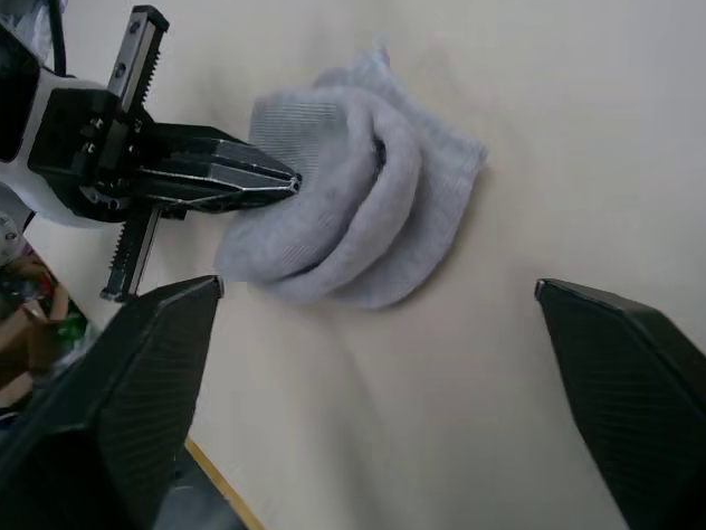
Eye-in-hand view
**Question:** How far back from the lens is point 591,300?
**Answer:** Its depth is about 8 cm.

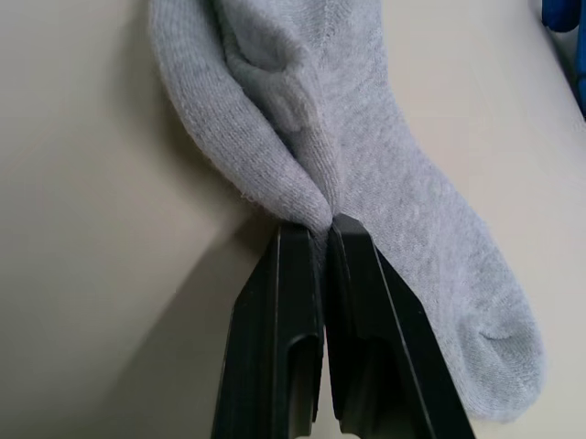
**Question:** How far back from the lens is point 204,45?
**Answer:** Its depth is about 8 cm.

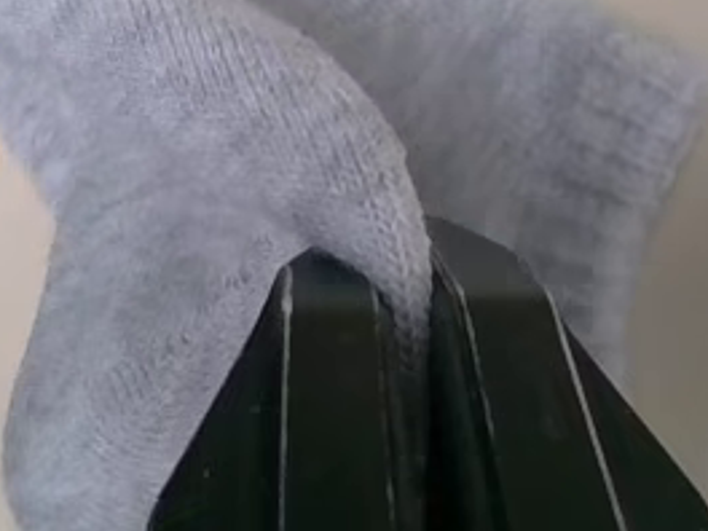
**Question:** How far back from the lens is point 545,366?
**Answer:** Its depth is about 7 cm.

